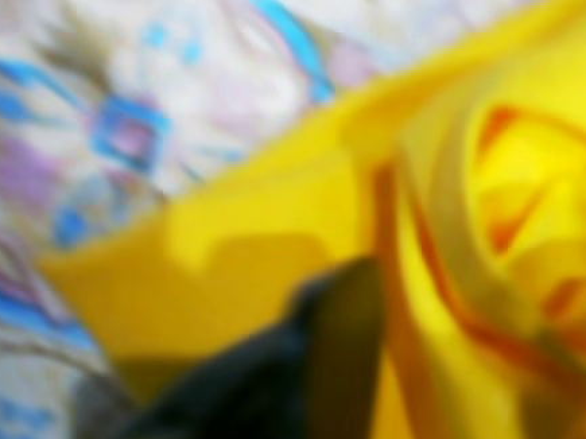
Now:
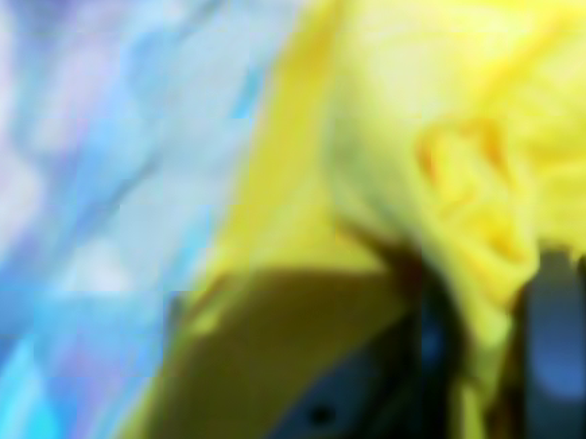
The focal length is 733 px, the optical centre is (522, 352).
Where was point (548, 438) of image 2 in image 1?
moved
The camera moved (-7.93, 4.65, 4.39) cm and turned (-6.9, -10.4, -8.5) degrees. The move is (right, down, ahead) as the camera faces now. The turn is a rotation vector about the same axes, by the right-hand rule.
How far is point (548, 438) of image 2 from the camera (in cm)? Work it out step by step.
Match in image 1: it moved, so can't triangulate
Estimated depth ≈ 9.5 cm
